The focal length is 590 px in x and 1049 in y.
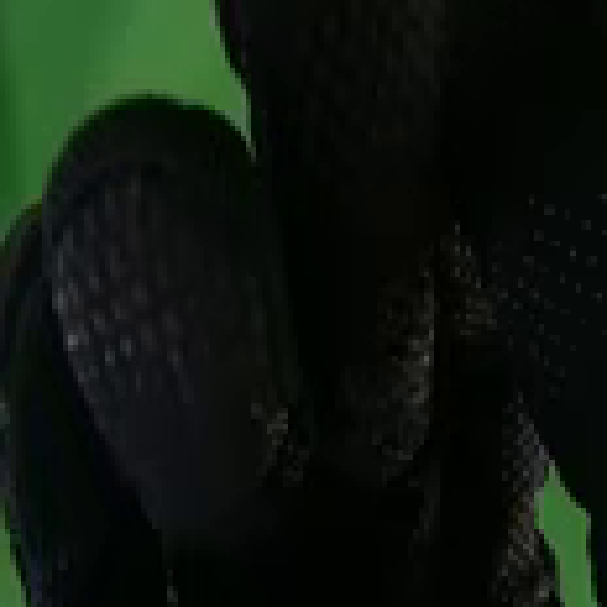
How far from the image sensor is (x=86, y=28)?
1235 mm

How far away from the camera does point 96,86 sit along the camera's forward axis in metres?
1.248

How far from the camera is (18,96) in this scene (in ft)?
4.133

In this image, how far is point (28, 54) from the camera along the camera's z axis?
1.246 metres

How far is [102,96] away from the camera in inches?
49.26
